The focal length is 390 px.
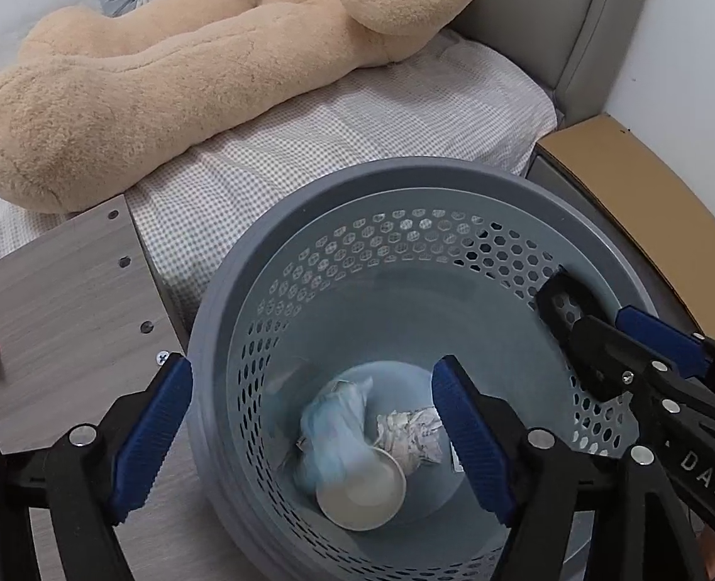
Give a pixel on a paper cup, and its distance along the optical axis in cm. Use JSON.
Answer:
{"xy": [363, 486], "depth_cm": 28.4}

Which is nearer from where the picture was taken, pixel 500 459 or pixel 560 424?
pixel 500 459

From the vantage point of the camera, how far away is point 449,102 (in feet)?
1.749

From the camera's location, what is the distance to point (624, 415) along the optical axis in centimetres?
18.9

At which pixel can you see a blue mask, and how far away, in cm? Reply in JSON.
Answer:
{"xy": [332, 423], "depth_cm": 31.0}

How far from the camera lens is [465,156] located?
500mm

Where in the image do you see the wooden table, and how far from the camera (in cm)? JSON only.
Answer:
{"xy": [61, 291], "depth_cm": 18.8}

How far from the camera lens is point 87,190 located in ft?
0.966

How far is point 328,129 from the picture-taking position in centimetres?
46.3

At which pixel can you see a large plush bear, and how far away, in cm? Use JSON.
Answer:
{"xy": [212, 46], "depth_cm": 35.2}

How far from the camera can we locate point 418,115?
19.83 inches

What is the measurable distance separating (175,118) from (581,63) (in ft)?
2.336

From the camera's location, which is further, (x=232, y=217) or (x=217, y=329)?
(x=232, y=217)

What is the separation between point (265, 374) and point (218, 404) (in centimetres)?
9.4

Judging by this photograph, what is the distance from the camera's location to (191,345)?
6.21 inches

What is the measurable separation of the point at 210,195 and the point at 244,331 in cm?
24.5

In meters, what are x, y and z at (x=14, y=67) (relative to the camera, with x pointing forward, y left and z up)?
(0.196, 0.302, 0.195)

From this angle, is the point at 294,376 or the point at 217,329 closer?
the point at 217,329

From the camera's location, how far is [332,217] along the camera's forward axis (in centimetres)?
23.1

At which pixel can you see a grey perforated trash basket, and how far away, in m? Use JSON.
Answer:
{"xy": [250, 278], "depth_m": 0.189}

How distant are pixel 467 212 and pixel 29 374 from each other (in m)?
0.300

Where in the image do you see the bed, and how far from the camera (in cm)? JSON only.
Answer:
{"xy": [376, 134], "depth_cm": 47.3}

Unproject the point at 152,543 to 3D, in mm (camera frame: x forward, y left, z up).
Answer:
(130, 88, -119)
